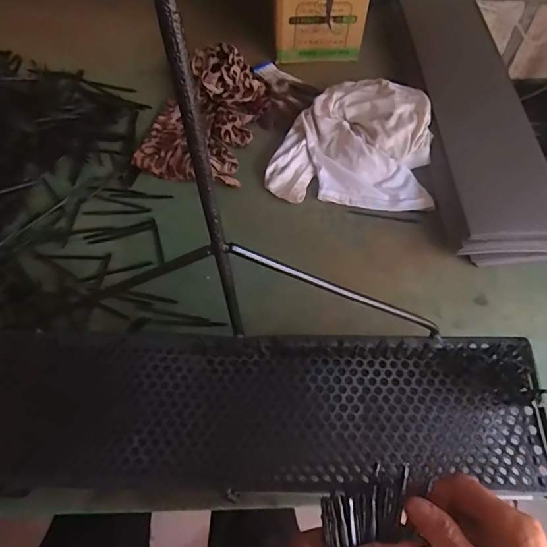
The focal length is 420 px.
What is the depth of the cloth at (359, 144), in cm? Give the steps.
Edges: (269, 161), (429, 161)
Physical size ≈ 25.5 cm
Size in pixels = 429 − 269 = 160 px
Depth = focal length × physical size / size in pixels = 420 × 25.5 / 160 = 66.9 cm
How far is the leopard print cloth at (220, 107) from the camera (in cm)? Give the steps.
Edges: (232, 45), (181, 180)
Physical size ≈ 23.6 cm
Size in pixels = √((232 − 181)² + (180 − 45)²) = 144 px
Depth = focal length × physical size / size in pixels = 420 × 23.6 / 144 = 68.8 cm
